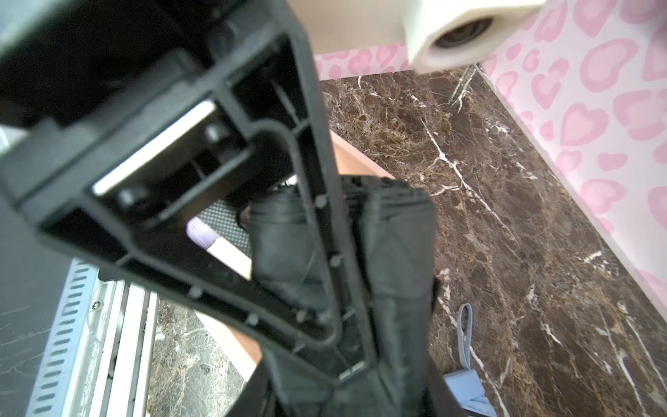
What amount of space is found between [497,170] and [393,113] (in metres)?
0.232

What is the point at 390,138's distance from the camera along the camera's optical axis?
0.477 metres

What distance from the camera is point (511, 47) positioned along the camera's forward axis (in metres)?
0.531

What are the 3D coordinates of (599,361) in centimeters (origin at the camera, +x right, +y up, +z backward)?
(35.8, -18.9, -31.1)

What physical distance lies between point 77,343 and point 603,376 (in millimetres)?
688

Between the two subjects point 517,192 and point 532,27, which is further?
point 532,27

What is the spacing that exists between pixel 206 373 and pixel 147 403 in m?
0.069

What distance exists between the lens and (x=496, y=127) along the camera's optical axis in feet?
1.636

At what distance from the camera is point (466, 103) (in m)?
0.530

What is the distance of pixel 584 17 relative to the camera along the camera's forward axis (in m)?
0.404

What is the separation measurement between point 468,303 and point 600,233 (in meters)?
0.282

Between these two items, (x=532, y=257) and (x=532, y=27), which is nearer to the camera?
(x=532, y=257)

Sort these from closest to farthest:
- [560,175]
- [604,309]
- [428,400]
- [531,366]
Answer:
1. [428,400]
2. [531,366]
3. [604,309]
4. [560,175]

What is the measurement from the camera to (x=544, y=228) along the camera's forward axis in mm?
396

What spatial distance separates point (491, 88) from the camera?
0.557 meters

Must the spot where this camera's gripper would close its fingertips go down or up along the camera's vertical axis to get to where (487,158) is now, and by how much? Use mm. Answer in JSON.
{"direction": "up", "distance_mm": 144}

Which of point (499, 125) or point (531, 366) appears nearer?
point (531, 366)

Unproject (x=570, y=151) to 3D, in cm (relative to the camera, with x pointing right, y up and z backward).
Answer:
(46.5, 10.4, -45.0)

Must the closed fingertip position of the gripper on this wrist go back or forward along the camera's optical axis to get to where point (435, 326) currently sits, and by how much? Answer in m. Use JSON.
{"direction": "forward", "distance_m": 0.230}

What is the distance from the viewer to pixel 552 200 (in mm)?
422

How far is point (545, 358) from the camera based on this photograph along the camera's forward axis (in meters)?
0.311

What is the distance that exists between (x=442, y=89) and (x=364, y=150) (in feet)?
0.865

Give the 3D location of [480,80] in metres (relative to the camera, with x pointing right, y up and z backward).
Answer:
(0.366, 0.294, -0.570)

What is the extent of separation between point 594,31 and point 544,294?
42.2 centimetres

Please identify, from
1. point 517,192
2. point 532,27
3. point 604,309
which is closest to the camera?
point 604,309

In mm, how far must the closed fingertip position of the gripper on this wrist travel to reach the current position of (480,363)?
317

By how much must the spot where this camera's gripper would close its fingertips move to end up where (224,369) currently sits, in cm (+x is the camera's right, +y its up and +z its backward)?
(-14.1, -13.9, -20.3)
